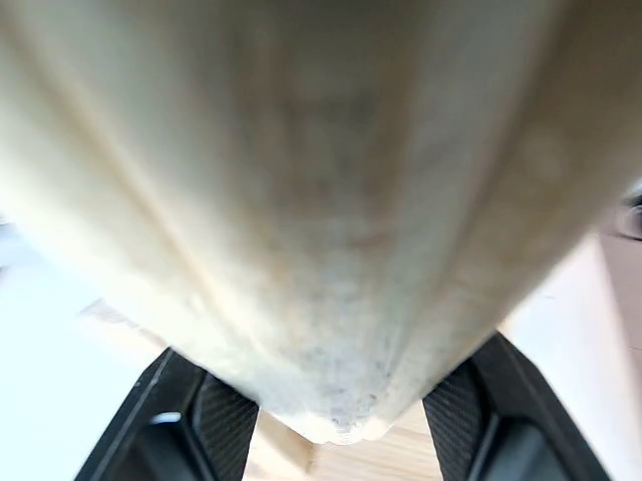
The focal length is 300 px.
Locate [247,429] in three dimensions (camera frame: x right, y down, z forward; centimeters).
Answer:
(-2.0, 4.1, 7.3)

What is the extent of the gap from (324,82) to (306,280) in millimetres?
27

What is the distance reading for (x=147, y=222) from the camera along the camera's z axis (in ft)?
0.154

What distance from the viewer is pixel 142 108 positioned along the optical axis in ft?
0.117

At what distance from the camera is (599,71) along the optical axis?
3.1 cm

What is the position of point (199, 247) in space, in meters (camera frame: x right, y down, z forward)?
(-0.020, -0.002, 0.047)

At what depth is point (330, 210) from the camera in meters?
0.041

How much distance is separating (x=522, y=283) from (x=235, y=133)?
54 millimetres

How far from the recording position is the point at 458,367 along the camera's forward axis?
62mm

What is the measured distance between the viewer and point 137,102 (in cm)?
3.5

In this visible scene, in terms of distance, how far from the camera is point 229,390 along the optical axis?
6.5 cm

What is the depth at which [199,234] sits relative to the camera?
0.148ft

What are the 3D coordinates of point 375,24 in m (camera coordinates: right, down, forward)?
(0.004, -0.023, 0.029)

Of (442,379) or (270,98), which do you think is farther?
(442,379)

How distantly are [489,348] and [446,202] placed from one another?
3.6cm

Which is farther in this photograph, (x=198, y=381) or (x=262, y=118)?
(x=198, y=381)

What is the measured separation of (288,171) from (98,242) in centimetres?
3.6

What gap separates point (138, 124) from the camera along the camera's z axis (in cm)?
3.8

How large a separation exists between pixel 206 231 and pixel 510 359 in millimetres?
60
